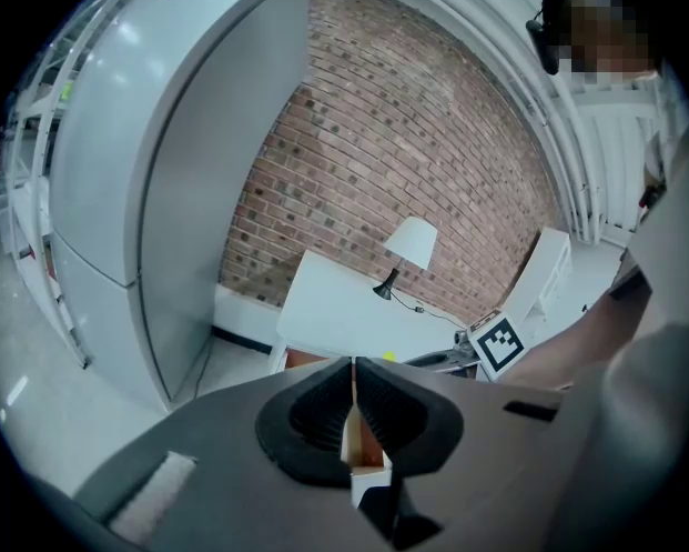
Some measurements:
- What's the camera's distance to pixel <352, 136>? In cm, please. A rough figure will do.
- From the viewpoint of this photo, pixel <352, 136> is 65 cm away.
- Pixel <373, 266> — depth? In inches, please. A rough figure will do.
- The depth of pixel <373, 266> is 37 in.
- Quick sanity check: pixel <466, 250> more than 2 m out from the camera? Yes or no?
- No
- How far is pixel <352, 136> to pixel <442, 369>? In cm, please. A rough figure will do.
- A string stretched from pixel <352, 136> to pixel <442, 369> would measure 91 cm.
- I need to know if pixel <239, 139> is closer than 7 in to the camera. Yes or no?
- No
